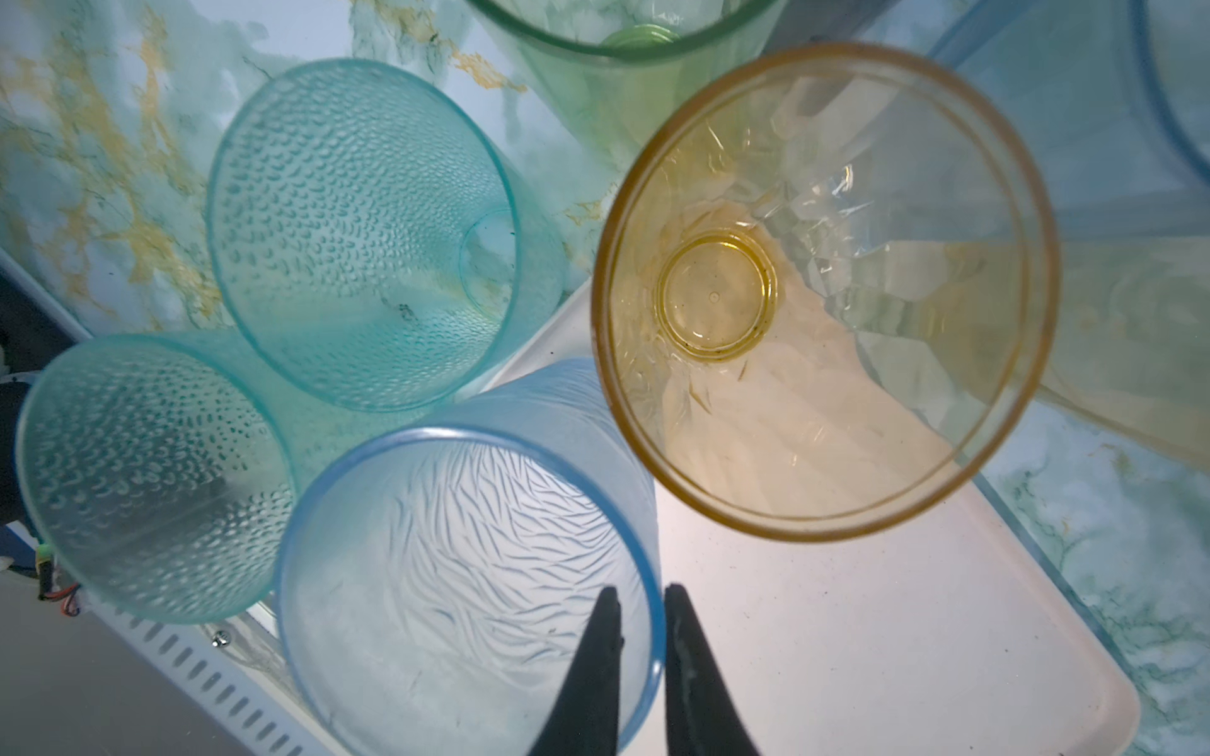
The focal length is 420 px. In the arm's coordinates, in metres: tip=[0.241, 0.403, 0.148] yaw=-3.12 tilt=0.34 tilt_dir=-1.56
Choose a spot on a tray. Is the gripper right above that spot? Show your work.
Tray: at (851, 622)
Going straight down, the gripper lands at: (628, 434)
Error right in the picture ≈ 0.129 m
Error up in the picture ≈ -0.104 m
Picture right, in the arm's axes = (cos(yaw), sin(yaw)) = (cos(-3.12), sin(-3.12)) = (-1.000, -0.022)
Picture up, in the arm's axes = (-sin(yaw), cos(yaw)) = (0.022, -1.000)
Move = error right * picture right + error up * picture up = 0.129 * (-1.000, -0.022) + (-0.104) * (0.022, -1.000) = (-0.131, 0.101) m
Goal = tip + move = (0.241, 0.403) + (-0.131, 0.101) = (0.110, 0.504) m
Length of the move = sqrt((-0.131)^2 + 0.101^2) = 0.165 m
Lined up (within 0.02 m)? 0.165 >= 0.02, so no
